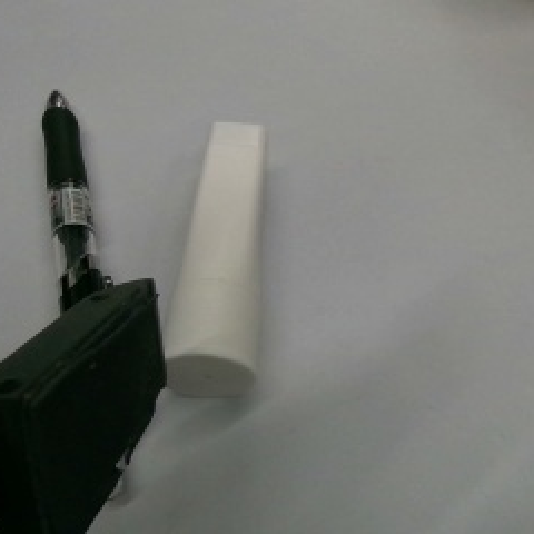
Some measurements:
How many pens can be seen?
One pen.

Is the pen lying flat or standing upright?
The pen is lying flat on the surface.

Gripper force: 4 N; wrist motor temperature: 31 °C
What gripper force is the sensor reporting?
The reported gripper force is 4 N.

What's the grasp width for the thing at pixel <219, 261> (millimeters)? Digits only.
20

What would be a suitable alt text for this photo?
A white tube-like object and a pen lie on a pale surface, with a black gripper part in the foreground.

